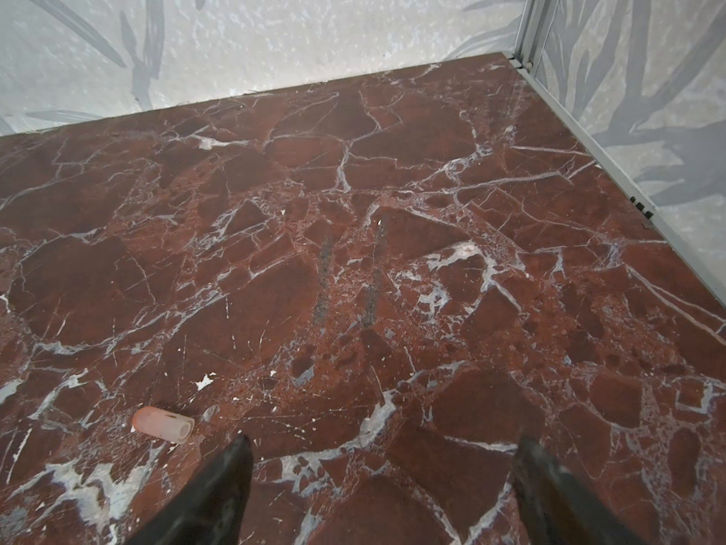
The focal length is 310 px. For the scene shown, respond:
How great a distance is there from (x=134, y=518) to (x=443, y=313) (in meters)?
0.241

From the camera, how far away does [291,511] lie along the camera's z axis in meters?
0.189

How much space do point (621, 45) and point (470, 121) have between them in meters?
0.189

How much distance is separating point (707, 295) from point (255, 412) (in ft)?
1.182

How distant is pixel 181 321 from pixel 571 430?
1.002 feet

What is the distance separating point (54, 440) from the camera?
0.747 feet

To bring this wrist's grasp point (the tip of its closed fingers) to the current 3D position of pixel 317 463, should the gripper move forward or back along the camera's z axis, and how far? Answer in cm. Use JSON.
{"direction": "forward", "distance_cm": 10.7}

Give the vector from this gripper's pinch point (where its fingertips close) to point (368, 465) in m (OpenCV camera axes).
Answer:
(0.000, 0.066, 0.103)

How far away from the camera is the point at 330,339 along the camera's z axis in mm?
245

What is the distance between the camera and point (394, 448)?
0.200 metres

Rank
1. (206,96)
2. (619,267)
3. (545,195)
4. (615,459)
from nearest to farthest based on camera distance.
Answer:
(615,459) → (619,267) → (545,195) → (206,96)

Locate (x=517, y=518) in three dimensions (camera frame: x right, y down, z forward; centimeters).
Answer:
(9.1, 13.5, 17.3)

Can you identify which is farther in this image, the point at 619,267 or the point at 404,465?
the point at 619,267

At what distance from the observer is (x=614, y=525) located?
2.25 inches

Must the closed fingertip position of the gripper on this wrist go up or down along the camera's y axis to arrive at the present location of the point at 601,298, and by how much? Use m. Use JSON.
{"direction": "up", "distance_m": 0.031}

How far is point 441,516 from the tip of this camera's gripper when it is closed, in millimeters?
127

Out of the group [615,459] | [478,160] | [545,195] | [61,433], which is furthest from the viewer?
[478,160]

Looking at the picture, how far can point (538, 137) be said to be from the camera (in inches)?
13.74

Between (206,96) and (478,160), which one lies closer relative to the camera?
(478,160)

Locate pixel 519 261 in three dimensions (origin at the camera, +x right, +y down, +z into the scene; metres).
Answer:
(0.140, -0.009, 0.264)

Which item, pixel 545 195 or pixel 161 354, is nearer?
pixel 161 354

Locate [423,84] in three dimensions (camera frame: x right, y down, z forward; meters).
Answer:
(0.086, -0.249, 0.432)

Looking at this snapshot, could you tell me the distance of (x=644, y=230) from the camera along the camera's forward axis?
0.267m

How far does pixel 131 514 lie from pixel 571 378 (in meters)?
0.302

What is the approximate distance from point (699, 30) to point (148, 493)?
1.878 feet

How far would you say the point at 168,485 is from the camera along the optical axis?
0.204 m

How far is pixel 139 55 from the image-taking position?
0.444 m
